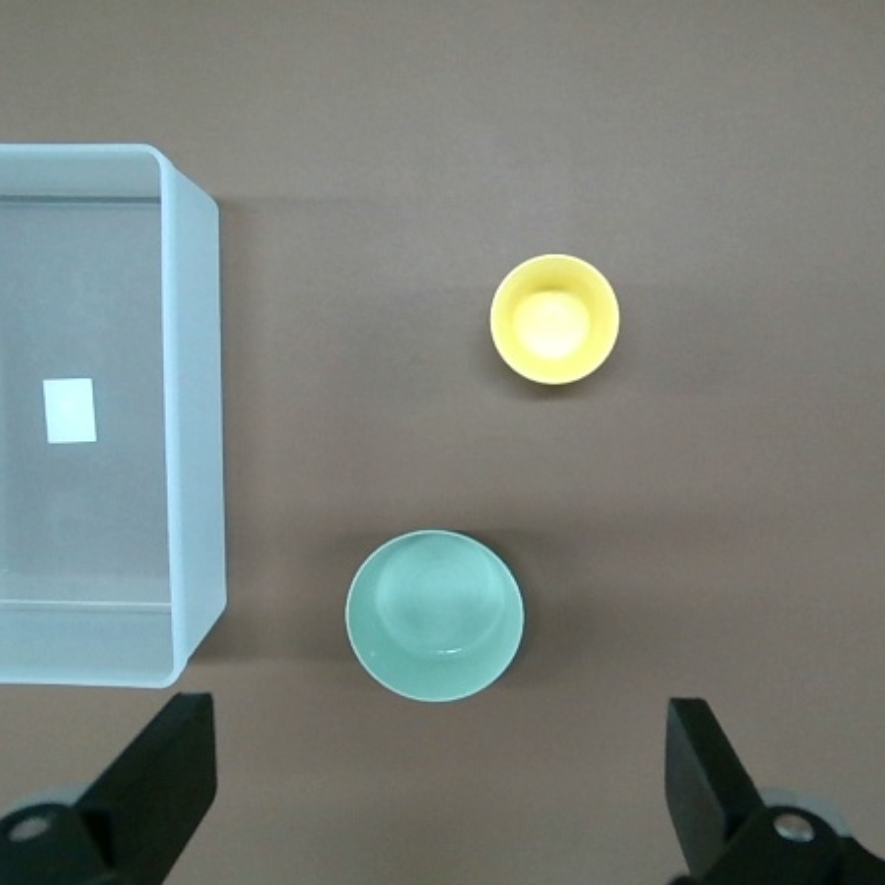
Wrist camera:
Does the cup lie on the left-hand or right-hand side of the gripper? Reply in plain English.
=> In the photo, the cup is found to the right of the gripper.
How far is the bowl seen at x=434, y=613 from where the fingertips are? Reply in plain English.
=> The distance from the fingertips to the bowl is 404 mm.
How far must the jaws travel forward to reach the level of the cup? Reply in plain English.
=> For the fingertips to be even with the cup, the arm must advance 374 mm.
